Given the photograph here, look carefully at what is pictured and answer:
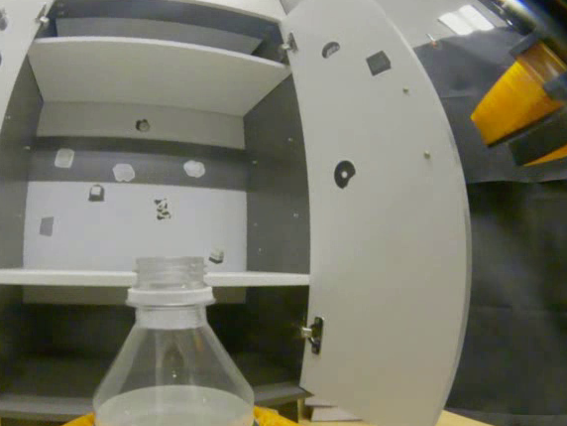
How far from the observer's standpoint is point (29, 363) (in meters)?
0.337

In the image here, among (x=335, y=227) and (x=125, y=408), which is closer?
(x=125, y=408)

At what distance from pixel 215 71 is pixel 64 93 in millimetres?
318

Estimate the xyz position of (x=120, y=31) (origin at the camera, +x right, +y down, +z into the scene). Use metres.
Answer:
(-0.297, -0.480, 0.530)

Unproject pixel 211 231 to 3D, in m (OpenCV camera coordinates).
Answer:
(-0.152, 0.045, 0.660)

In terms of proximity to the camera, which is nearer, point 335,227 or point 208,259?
point 335,227

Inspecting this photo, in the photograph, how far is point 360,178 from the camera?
0.398 metres

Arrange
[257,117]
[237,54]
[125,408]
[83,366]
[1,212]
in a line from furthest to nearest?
[257,117]
[237,54]
[83,366]
[1,212]
[125,408]

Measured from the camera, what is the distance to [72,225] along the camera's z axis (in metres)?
0.503

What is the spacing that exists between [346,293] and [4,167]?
522mm

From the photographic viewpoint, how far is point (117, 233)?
55.0cm

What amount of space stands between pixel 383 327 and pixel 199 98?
0.610m

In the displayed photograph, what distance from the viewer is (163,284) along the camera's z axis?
92 millimetres

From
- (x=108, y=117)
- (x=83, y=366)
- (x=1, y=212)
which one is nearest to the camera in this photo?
(x=1, y=212)

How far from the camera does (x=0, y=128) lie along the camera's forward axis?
0.272 m

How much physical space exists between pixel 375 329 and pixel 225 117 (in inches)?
24.32

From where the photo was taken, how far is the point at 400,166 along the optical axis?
34.2 centimetres

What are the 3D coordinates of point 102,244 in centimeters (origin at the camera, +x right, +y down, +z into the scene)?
(-34.2, 6.2, 53.0)

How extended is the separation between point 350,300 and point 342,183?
0.171m

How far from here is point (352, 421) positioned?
500 millimetres

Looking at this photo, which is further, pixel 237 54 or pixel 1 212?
pixel 237 54

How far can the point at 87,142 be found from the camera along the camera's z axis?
0.548 m
